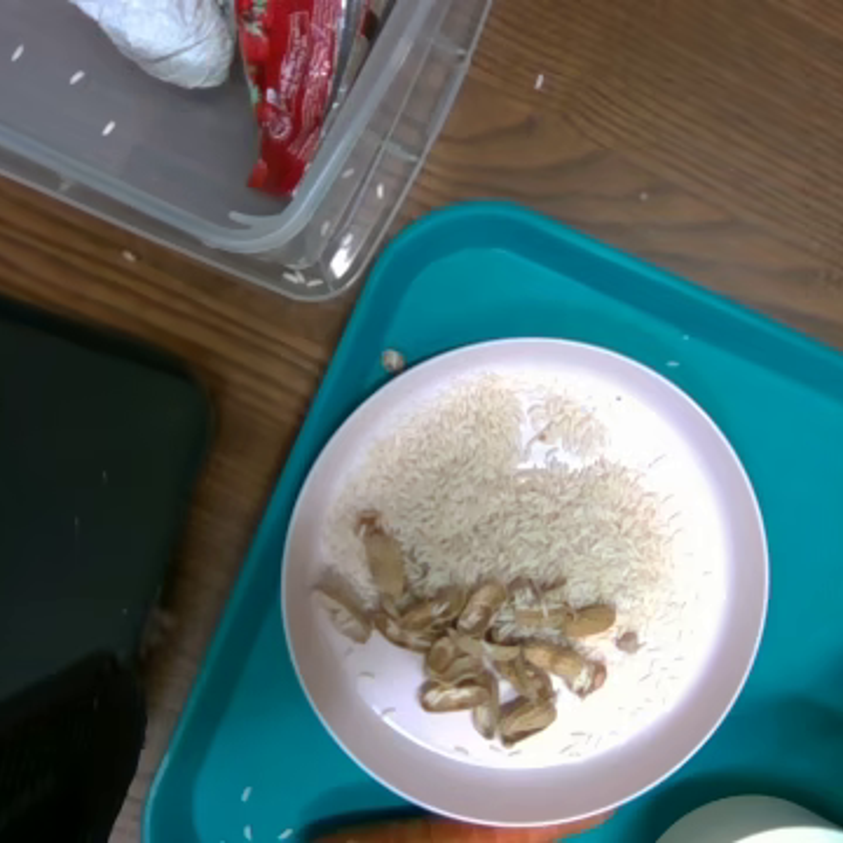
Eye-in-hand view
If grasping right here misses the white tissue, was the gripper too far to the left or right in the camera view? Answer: right
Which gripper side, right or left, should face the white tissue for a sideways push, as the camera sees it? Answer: left
